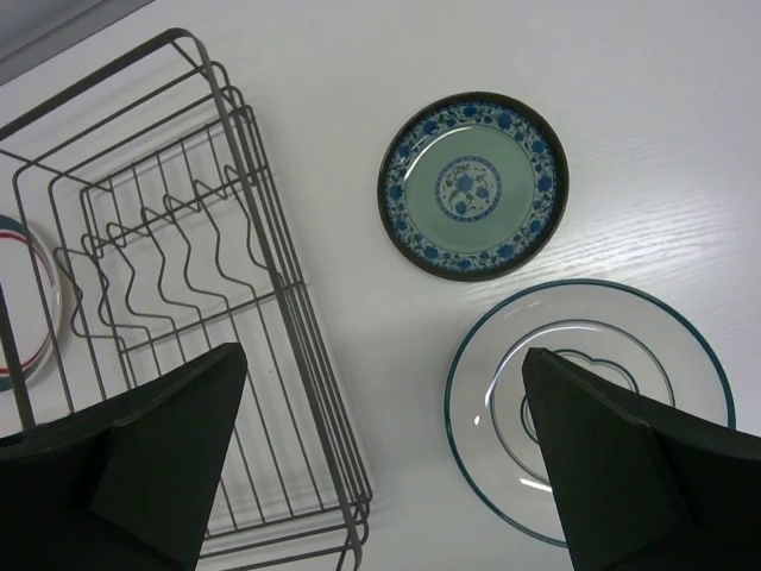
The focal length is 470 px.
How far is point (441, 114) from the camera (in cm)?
38.1
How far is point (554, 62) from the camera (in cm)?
36.6
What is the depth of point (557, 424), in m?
0.121
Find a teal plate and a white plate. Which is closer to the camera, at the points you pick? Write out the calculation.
Teal plate: pixel (473, 181), depth: about 38.1 cm
White plate: pixel (17, 273), depth: about 51.4 cm
Depths: 38.1 < 51.4
Answer: teal plate
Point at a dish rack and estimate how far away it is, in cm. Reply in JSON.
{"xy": [157, 199], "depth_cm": 46.2}
